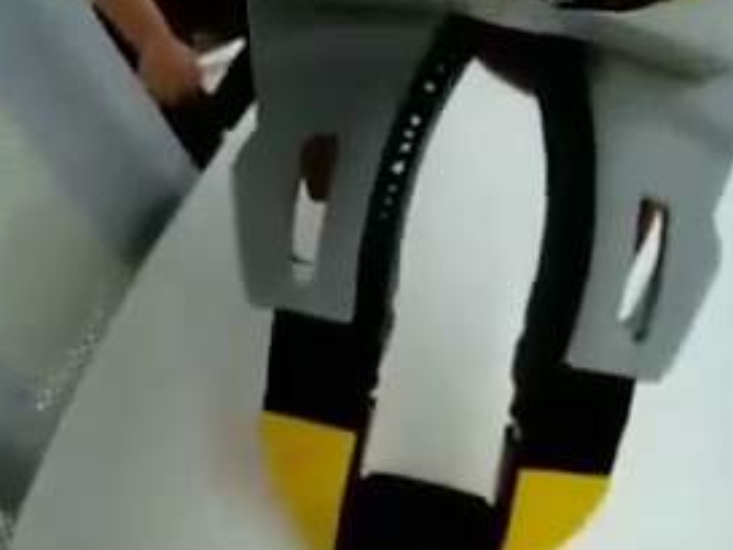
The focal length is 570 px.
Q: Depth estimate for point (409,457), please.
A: 0.156 m.
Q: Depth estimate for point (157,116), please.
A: 0.220 m.
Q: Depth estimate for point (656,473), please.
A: 0.157 m.
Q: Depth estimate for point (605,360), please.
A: 0.101 m.
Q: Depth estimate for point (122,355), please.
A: 0.170 m.
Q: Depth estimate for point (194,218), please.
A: 0.205 m.
